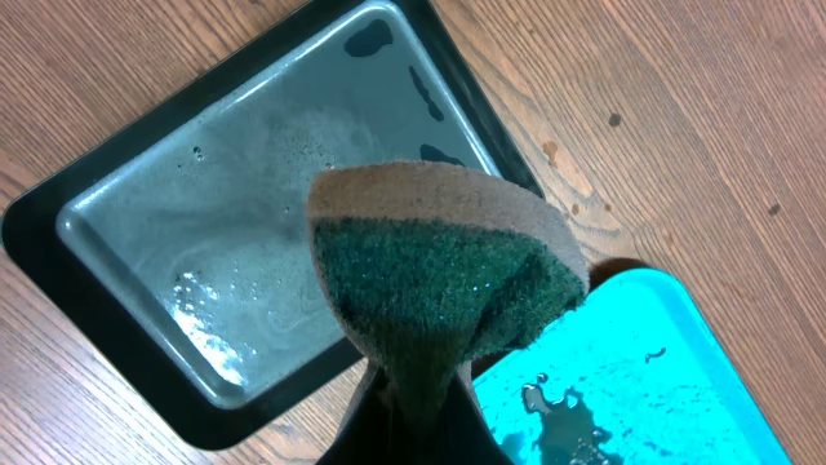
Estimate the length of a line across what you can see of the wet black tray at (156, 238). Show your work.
Physical size ≈ 26.8 cm
Opposite edges: (95, 343), (477, 85)
Size in the image = √((477 - 95)² + (343 - 85)²) = 461 px
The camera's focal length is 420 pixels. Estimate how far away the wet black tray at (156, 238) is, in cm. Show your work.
Depth = focal length · physical size / size in the image = 420 · 26.8 / 461 = 24.4 cm
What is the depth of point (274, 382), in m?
0.292
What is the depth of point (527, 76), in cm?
28.9
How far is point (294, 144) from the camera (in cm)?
27.0
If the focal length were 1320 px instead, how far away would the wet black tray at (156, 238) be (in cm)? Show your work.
Depth = focal length · physical size / size in the image = 1320 · 26.8 / 461 = 76.7 cm
